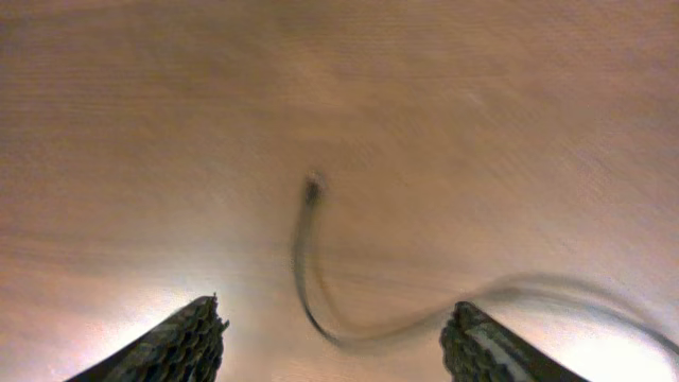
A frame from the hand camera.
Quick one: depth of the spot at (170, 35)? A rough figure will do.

The spot at (170, 35) sits 32 centimetres from the camera.

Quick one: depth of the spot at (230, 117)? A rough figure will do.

The spot at (230, 117) sits 31 centimetres from the camera.

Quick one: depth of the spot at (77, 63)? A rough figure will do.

The spot at (77, 63) sits 36 centimetres from the camera.

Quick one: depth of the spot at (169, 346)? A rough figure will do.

The spot at (169, 346) sits 7 centimetres from the camera.

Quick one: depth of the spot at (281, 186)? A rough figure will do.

The spot at (281, 186) sits 30 centimetres from the camera.

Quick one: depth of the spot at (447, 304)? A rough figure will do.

The spot at (447, 304) sits 27 centimetres from the camera.

